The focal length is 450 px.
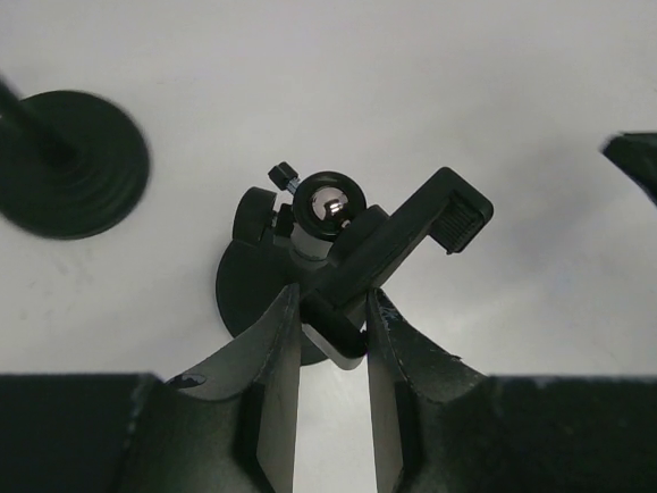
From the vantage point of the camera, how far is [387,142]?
0.369 metres

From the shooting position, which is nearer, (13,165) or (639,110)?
(13,165)

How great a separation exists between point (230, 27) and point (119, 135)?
135mm

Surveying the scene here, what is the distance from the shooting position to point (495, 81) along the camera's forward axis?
39.8 cm

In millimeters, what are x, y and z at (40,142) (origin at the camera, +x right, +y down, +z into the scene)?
(-182, -66, 284)

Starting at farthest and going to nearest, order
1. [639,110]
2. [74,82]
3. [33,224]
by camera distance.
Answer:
[639,110] > [74,82] > [33,224]

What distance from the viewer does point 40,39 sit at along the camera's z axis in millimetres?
351

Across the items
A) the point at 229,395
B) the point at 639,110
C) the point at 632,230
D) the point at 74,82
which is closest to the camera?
the point at 229,395

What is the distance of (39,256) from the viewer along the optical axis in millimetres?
313

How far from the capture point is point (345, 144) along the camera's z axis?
14.31 inches

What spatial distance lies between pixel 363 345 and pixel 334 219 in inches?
1.91

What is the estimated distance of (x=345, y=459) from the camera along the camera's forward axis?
306 mm

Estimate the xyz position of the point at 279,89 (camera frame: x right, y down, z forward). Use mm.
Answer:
(-40, -130, 368)

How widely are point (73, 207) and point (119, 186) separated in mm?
33

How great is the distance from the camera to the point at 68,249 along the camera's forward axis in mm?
316

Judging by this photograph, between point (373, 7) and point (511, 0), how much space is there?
0.461 feet

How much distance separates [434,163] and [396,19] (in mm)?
142

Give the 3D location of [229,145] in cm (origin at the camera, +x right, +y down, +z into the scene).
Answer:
(-7.7, -7.9, 35.1)

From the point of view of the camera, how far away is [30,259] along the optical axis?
311 millimetres

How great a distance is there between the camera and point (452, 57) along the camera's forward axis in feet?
1.308

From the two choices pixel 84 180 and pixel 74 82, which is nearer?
pixel 84 180

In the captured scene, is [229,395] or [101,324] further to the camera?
[101,324]

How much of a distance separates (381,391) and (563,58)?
0.441 m
